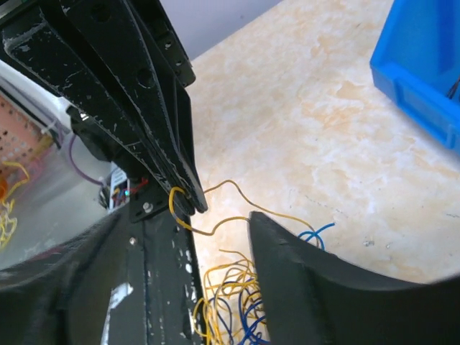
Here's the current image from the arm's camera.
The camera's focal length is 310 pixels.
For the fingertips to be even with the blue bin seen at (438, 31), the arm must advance twenty-one centimetres.
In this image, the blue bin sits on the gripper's right.
